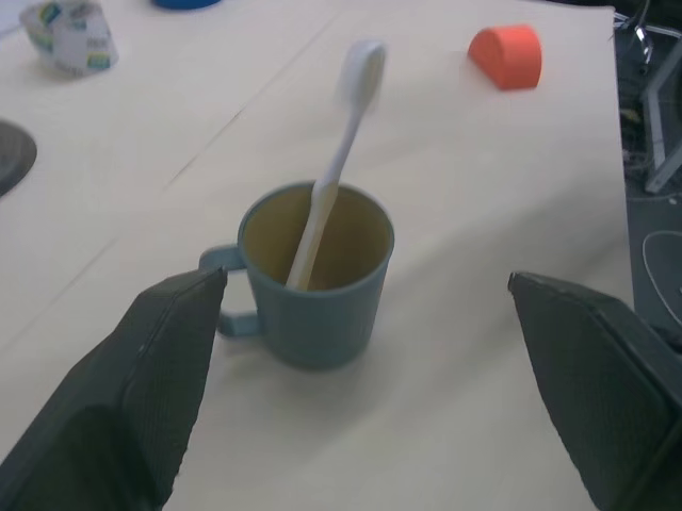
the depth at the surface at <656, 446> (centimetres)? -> Looks like 6 cm.
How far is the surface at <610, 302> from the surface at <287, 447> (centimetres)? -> Just about 21 cm.
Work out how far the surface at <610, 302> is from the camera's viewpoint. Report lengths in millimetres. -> About 74 mm from the camera.
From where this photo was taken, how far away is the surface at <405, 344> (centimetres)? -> Looks like 28 cm.
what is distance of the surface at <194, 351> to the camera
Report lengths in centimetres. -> It's roughly 8 cm from the lens.
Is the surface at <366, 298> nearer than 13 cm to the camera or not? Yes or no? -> No.
